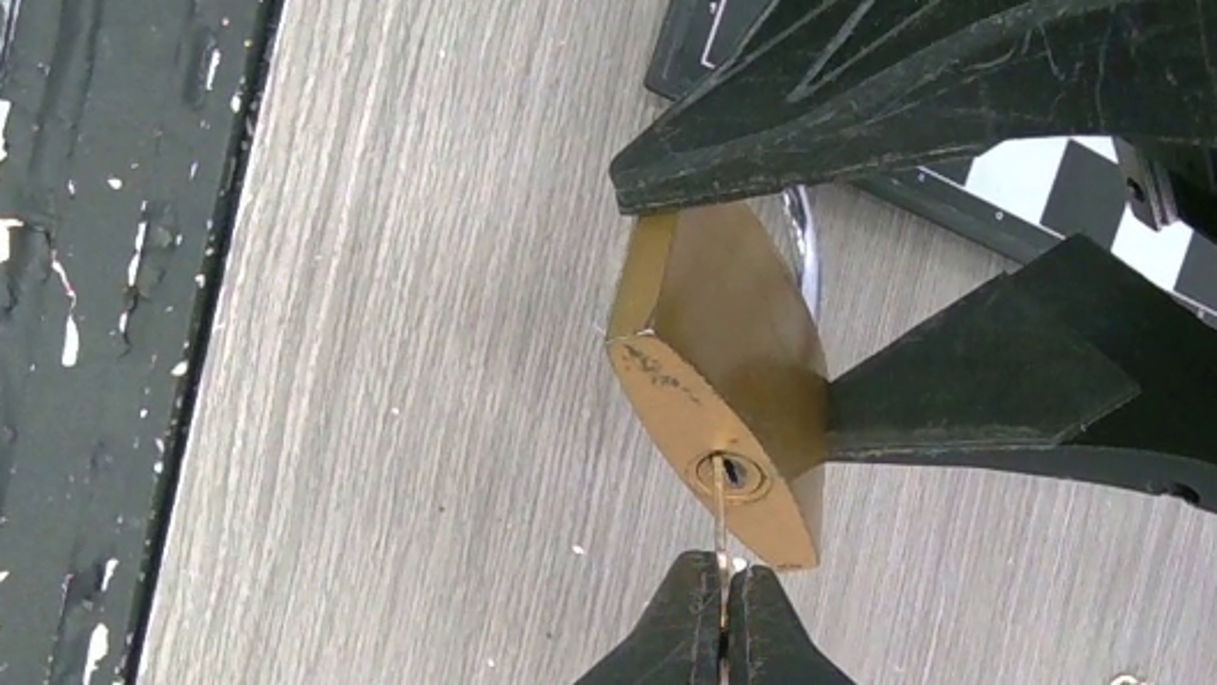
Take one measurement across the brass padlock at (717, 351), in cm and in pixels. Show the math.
True size ≈ 7.0 cm
Endpoints: (651, 218), (820, 556)
Size in the image = √((820 - 651)² + (556 - 218)²) = 378 px
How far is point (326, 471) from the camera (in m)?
0.321
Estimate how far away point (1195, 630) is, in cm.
46.1
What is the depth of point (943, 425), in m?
0.200
